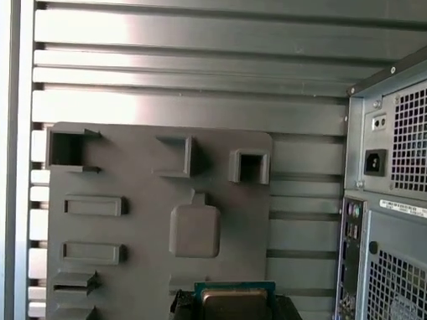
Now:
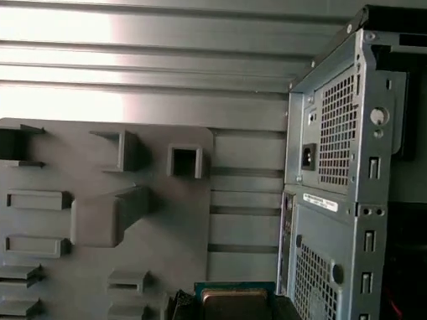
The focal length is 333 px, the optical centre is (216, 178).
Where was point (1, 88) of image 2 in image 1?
[54, 91]
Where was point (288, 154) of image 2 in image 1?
[347, 159]
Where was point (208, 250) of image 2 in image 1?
[266, 256]
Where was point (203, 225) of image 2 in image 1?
[262, 231]
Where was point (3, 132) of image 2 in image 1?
[62, 137]
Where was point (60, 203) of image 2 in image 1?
[119, 209]
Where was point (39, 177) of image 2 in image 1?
[96, 182]
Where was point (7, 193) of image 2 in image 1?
[64, 198]
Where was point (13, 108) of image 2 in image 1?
[68, 112]
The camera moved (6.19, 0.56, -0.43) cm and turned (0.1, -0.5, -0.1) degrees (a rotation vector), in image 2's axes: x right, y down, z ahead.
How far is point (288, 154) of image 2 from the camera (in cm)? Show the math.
Same point in image 1: (347, 159)
Lens distortion: small
Without the rotation = (347, 159) rotated by (-0.1, 0.5, 0.1) degrees = (350, 160)
Disparity in x = 350 − 288 = 62 px
Pixels from centre = 350 − 216 = 134 px
Depth = (focal length × move right − pixels from centre × move ahead) ÷ disparity = (333 × 6.19 − 134 × (-0.43)) ÷ 62 = (2061.27 − (-57.62)) ÷ 62 = 2118.89 ÷ 62 = 34.2 cm
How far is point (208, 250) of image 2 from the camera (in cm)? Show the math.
Same point in image 1: (266, 256)
Lens distortion: small
Without the rotation = (266, 256) rotated by (-0.1, 0.5, 0.1) degrees = (269, 257)
Disparity in x = 269 − 208 = 61 px
Pixels from centre = 269 − 216 = 53 px
Depth = (focal length × move right − pixels from centre × move ahead) ÷ disparity = (333 × 6.19 − 53 × (-0.43)) ÷ 61 = (2061.27 − (-22.79)) ÷ 61 = 2084.06 ÷ 61 = 34.2 cm
